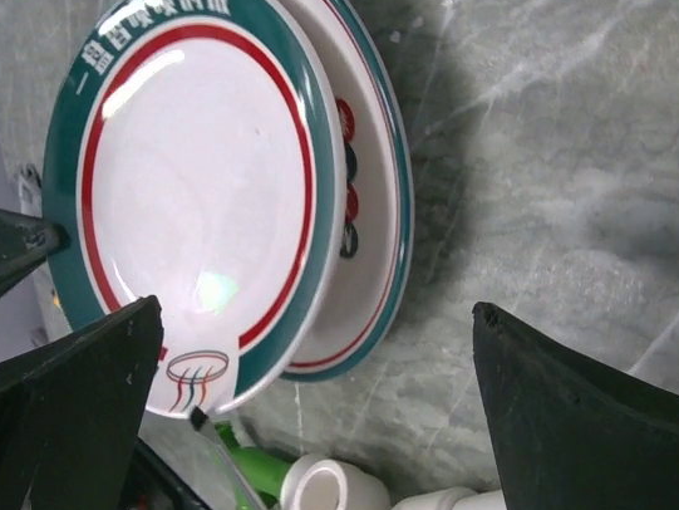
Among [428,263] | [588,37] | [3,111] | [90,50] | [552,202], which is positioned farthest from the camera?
[3,111]

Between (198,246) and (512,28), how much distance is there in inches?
6.71

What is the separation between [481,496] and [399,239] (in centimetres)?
10.4

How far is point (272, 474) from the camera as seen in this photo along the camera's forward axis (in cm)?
30.6

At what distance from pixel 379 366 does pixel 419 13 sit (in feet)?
0.492

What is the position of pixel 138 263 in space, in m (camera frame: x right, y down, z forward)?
(-0.106, 0.004, 0.286)

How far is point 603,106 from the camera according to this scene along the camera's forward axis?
0.497ft

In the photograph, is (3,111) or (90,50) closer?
(90,50)

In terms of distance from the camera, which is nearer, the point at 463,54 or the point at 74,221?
the point at 463,54

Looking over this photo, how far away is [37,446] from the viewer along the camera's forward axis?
0.088m

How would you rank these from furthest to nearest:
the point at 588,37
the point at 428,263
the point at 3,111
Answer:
the point at 3,111, the point at 428,263, the point at 588,37

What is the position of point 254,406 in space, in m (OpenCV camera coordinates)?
(-0.054, 0.096, 0.348)

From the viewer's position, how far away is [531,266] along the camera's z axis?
0.182 m

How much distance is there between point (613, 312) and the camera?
167mm

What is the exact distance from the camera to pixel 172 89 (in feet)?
0.834

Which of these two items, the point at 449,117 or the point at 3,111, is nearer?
the point at 449,117

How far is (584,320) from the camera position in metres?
0.174

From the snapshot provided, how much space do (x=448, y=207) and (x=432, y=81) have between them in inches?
1.78

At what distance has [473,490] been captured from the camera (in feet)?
0.732

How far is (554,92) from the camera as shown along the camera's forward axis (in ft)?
0.525

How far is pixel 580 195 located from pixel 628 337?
0.046 metres

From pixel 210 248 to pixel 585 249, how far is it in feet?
0.543

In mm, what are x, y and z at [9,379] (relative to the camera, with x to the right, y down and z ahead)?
(-53, 20, 87)
